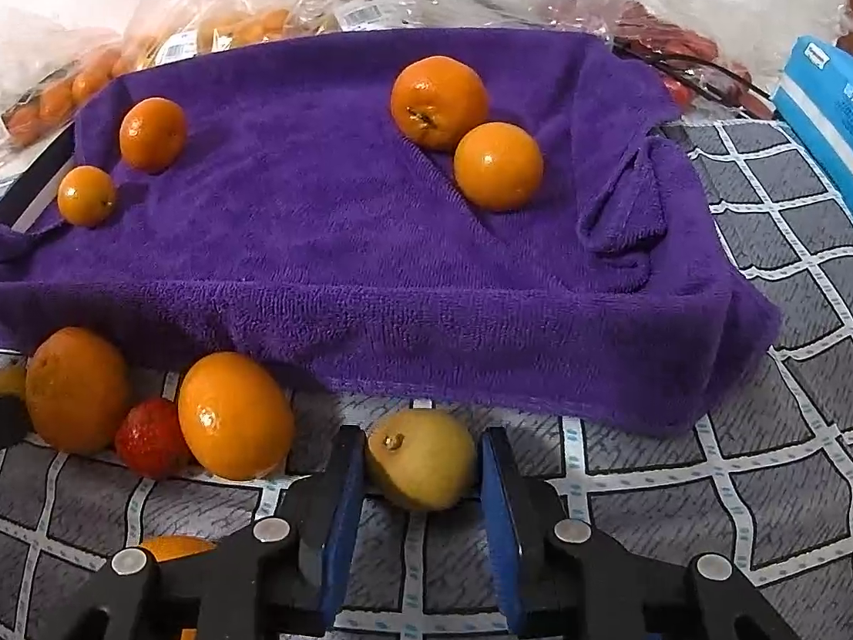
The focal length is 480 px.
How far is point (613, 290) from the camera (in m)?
0.144
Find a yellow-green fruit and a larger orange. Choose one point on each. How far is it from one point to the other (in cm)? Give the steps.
Yellow-green fruit: pixel (421, 456), depth ≈ 10.3 cm
Larger orange: pixel (76, 389), depth ≈ 11.5 cm
Difference in the image plane ≈ 10.5 cm
Depth difference = 11.5 - 10.3 = 1.2 cm
Straight-line distance = √(difference in the image plane² + depth difference²) = √(10.5² + 1.2²) = 10.6 cm
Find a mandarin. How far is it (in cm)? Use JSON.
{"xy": [235, 415], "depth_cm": 11.1}
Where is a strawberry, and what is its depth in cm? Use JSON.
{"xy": [151, 436], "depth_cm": 11.5}
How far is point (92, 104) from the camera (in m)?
0.238
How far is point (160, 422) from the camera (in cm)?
11.8
